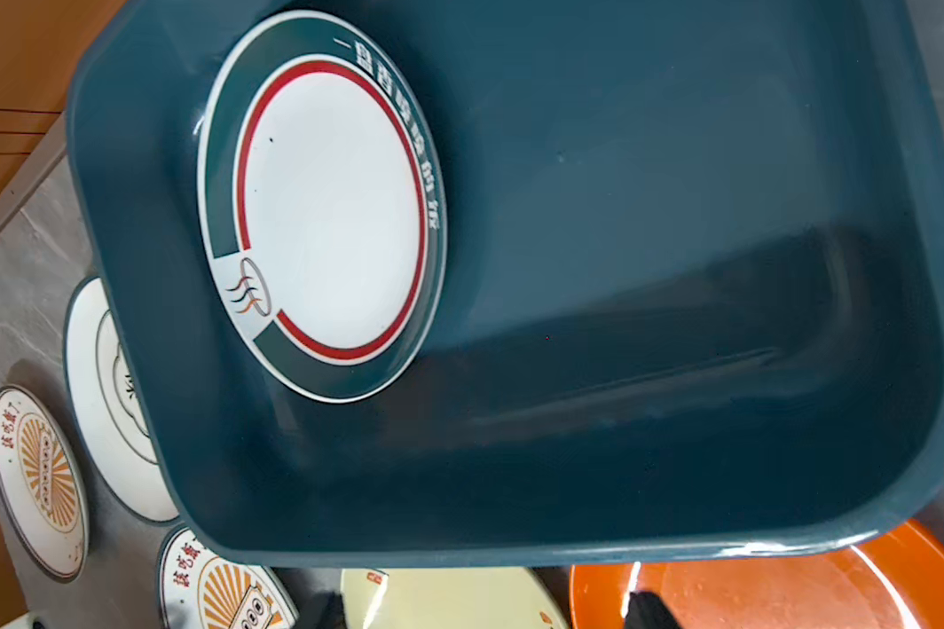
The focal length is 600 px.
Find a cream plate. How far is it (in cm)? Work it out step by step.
Position in the image: (98, 374)
Edges: (72, 300), (144, 518)
Apparent size = √((144 - 72)² + (518 - 300)²) = 230 px
Real size ≈ 16.8 cm
Depth = focal length · real size / apparent size = 600 · 16.8 / 230 = 43.8 cm
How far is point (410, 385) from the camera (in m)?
0.30
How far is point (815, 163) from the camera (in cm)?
19.6
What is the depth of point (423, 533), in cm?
23.5
